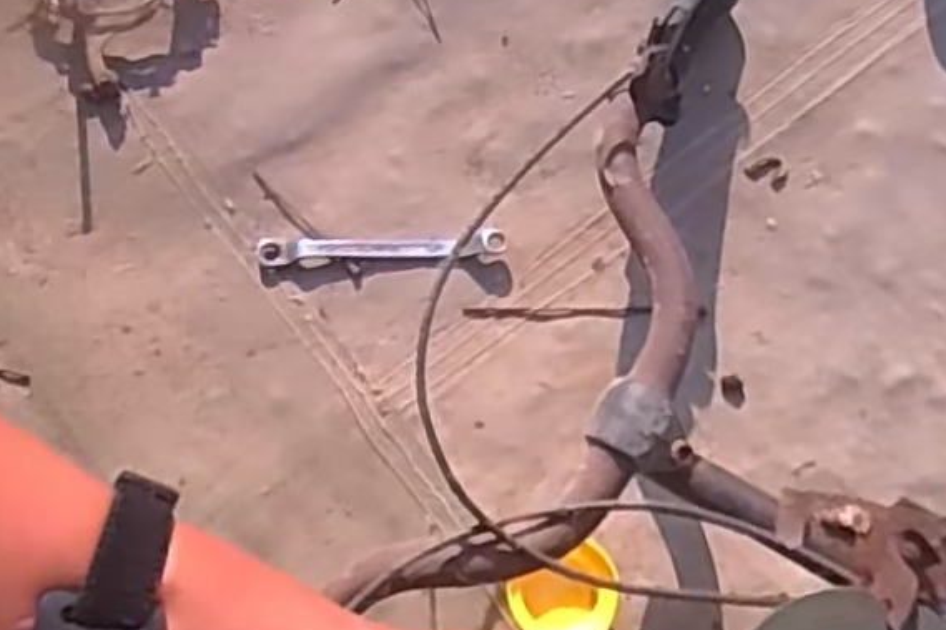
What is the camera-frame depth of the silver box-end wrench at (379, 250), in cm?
61.7
